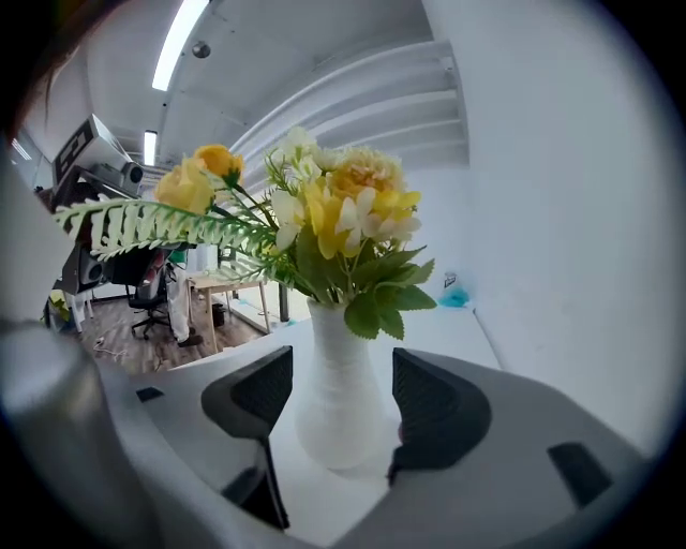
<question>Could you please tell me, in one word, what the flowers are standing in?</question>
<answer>Vase</answer>
<question>Where along the depth axis is the point at 310,336, counting from the camera? No need to be exact.</question>
<answer>18 in</answer>
<question>Give the depth of the point at 414,239 relative to the camera. No need to be exact.</question>
<answer>36 in</answer>
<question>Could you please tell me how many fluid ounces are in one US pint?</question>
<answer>There are 16 US fluid ounces in one US pint.</answer>
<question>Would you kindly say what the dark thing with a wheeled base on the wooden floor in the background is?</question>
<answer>An office chair</answer>
<question>What distance separates the desk seen at 227,287 from the camera? No need to be exact.</question>
<answer>48 in</answer>
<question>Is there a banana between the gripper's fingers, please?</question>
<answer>No, there isn't.</answer>
